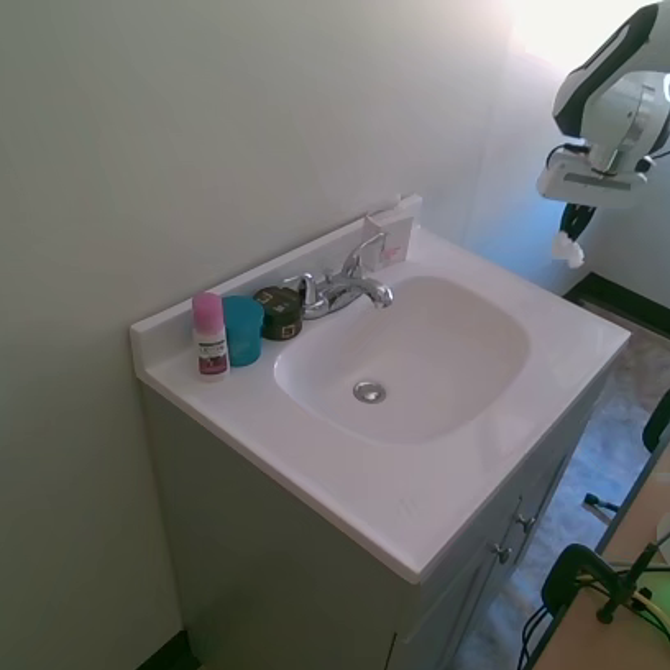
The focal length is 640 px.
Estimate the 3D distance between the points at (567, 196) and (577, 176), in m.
0.036
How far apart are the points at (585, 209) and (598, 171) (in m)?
0.079
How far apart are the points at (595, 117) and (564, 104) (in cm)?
5.0
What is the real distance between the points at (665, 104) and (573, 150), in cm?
17.3
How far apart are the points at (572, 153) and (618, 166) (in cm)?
8.0
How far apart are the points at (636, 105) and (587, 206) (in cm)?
23.7
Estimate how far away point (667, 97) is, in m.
0.952
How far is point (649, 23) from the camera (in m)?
0.782
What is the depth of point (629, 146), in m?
0.981
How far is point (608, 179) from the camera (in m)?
1.132
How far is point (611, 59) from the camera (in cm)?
84.3
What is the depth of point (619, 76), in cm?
85.7
